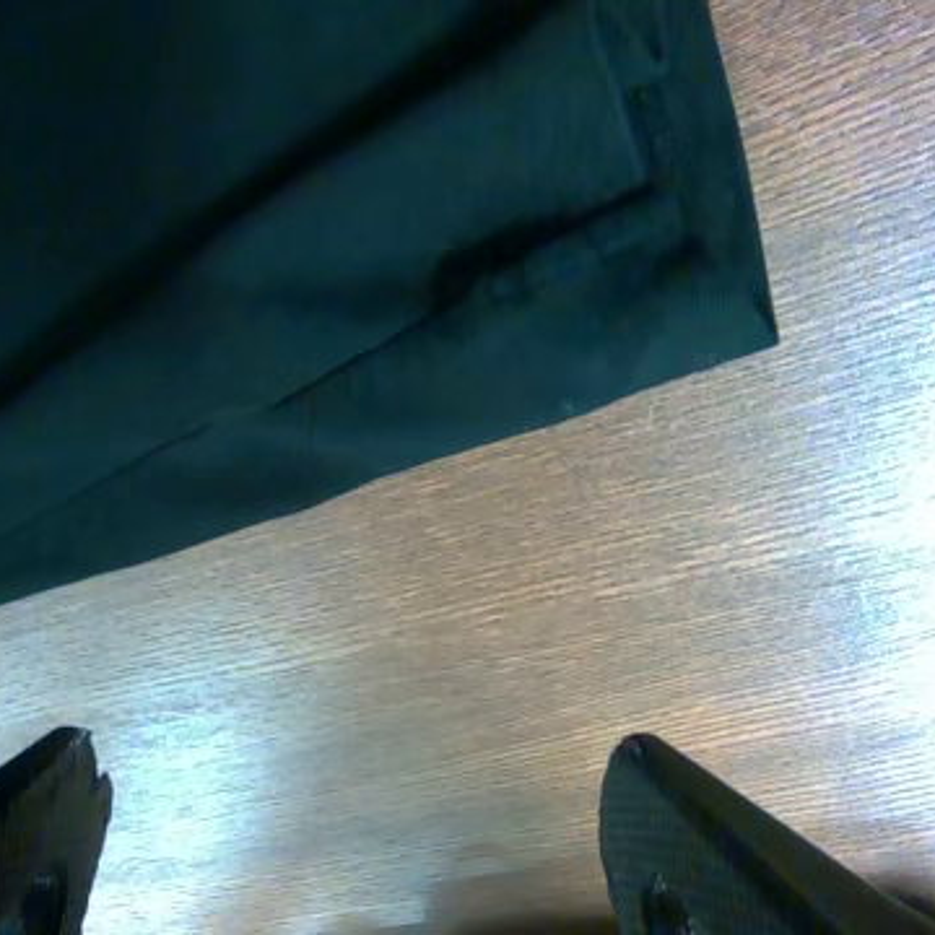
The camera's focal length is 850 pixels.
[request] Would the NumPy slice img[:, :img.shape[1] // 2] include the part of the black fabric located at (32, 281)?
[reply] yes
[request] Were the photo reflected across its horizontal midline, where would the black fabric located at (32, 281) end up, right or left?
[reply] left
